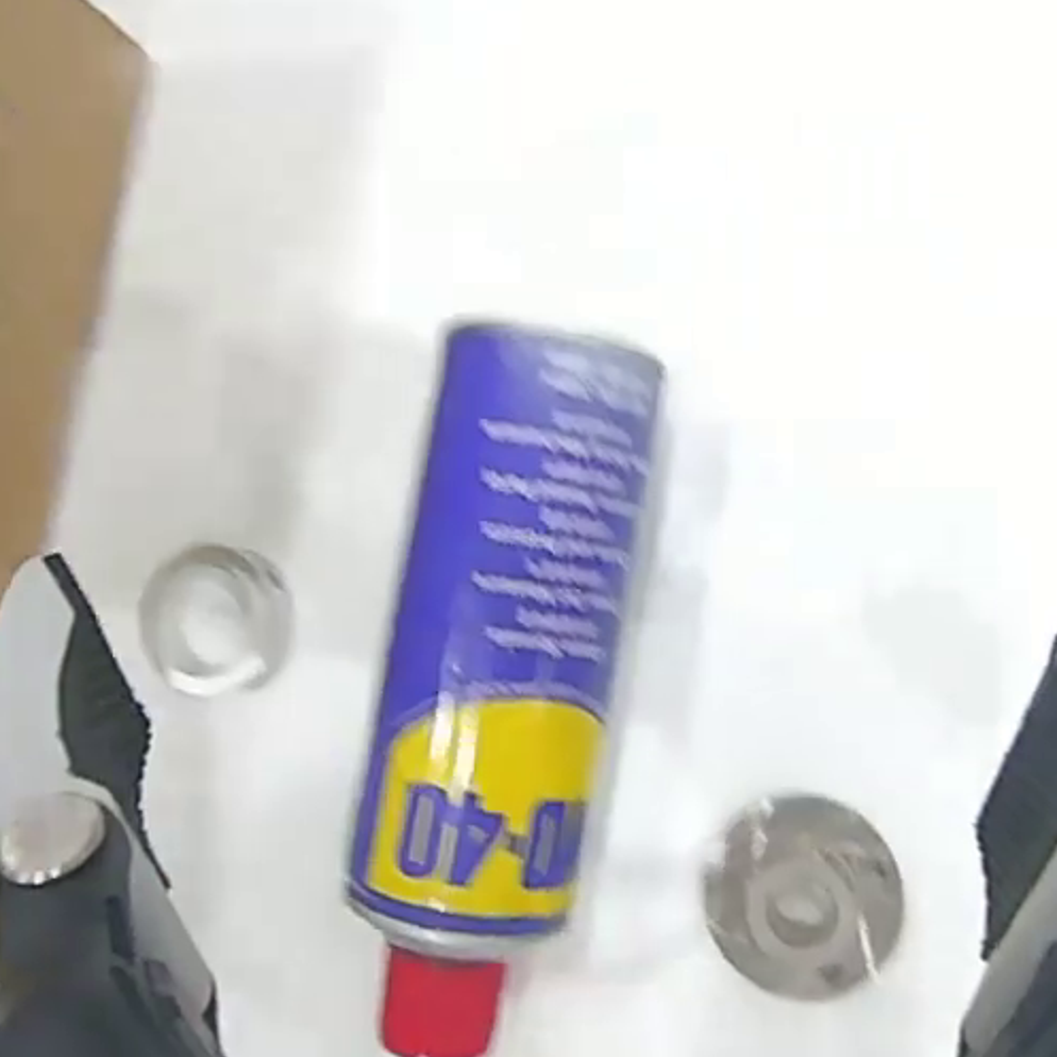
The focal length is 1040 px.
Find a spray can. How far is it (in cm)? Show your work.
Pixel: (500, 660)
Edge pixels: (386, 677), (605, 717)
Size in the image = √((605 − 386)² + (717 − 677)²) = 223 px
Physical size ≈ 5.8 cm
Depth = focal length × physical size / size in the image = 1040 × 5.8 / 223 = 27.0 cm
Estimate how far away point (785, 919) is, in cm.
29.5
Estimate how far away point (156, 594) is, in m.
0.341
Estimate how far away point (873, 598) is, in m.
0.303
